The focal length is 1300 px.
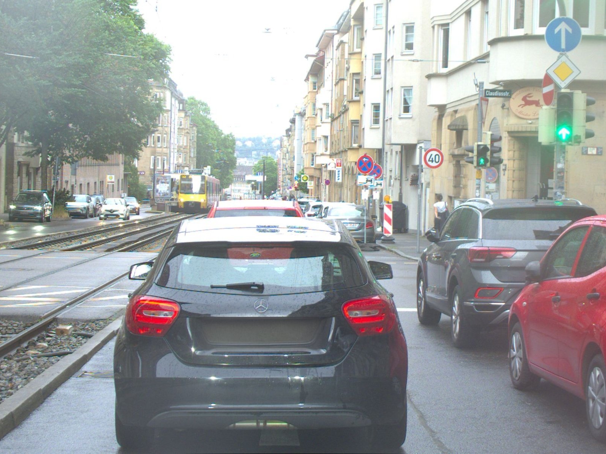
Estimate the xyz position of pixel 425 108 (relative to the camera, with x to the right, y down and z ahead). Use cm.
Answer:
(528, -506, 5578)

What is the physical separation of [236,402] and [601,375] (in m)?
2.62

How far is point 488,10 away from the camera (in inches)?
1620

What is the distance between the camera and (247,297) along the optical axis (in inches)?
289

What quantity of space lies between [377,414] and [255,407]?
27.1 inches

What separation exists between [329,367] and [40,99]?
48687 mm

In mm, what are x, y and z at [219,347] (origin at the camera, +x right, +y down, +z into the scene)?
(-473, 676, 7314)

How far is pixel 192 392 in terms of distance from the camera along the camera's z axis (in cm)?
730

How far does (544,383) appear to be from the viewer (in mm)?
10461

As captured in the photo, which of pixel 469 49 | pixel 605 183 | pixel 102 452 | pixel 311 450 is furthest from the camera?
pixel 469 49

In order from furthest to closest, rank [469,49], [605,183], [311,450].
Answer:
[469,49]
[605,183]
[311,450]

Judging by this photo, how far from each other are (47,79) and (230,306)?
47206 mm

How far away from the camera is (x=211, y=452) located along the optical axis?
7.33 metres

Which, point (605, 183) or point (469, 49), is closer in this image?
point (605, 183)

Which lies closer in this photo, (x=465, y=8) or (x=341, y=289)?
(x=341, y=289)

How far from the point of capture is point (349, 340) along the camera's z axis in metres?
7.36

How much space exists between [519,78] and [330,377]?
89.6 ft

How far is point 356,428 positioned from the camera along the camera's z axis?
7322 millimetres

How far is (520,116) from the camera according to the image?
113 feet

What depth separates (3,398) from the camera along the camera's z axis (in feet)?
32.1

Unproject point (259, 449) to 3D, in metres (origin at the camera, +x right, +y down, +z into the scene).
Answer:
(-0.25, 1.28, 7.51)

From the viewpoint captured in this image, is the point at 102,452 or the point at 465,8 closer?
the point at 102,452

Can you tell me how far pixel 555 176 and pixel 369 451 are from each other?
3137cm
